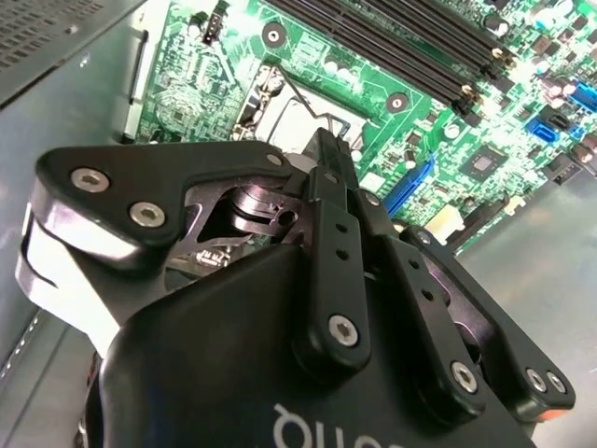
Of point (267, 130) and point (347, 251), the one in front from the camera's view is point (347, 251).
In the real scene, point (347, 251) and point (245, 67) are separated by 5.4 inches, point to point.
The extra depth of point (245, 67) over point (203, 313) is 4.9 inches.
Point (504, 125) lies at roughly 8.4 inches from the camera.
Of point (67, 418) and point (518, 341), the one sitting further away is point (67, 418).
